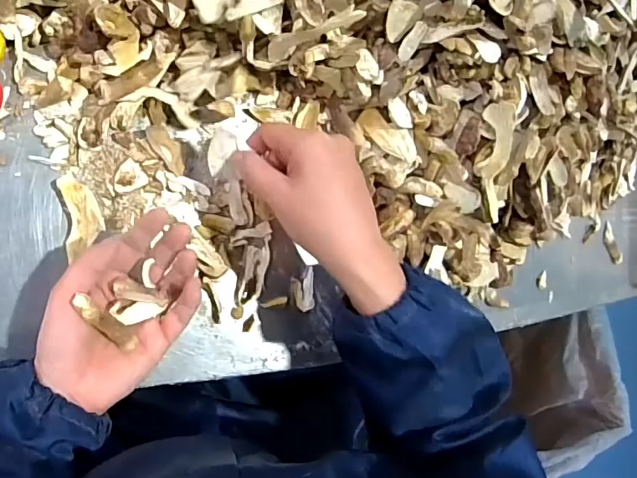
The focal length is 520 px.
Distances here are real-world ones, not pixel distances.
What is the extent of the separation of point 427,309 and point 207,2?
254mm

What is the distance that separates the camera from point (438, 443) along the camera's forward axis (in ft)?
1.16

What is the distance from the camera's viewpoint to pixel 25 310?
336 millimetres

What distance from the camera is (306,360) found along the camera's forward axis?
0.45m

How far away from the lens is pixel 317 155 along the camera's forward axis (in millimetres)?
322

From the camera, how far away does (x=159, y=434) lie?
0.39 m

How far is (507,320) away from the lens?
1.836 feet

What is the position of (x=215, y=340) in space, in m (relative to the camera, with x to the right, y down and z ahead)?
(-0.081, 0.081, 0.402)

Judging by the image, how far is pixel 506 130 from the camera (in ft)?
1.35

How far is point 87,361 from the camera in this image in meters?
0.29

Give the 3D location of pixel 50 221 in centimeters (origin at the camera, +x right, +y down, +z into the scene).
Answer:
(-19.5, -1.5, 34.3)

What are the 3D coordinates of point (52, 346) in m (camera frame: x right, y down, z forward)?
(-0.163, 0.068, 0.284)

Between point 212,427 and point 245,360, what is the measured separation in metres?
0.06

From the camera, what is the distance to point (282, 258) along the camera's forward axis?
42.7 cm
